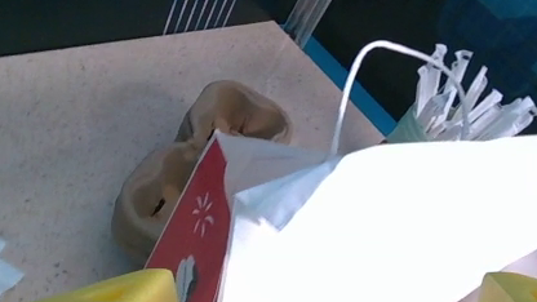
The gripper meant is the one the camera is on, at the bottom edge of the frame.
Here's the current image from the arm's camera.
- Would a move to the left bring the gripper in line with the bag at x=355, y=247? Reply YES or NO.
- NO.
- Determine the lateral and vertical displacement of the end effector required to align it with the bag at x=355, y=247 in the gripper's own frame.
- Right: 1.2 centimetres, down: 7.5 centimetres.
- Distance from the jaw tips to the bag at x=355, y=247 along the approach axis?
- 9.6 centimetres.
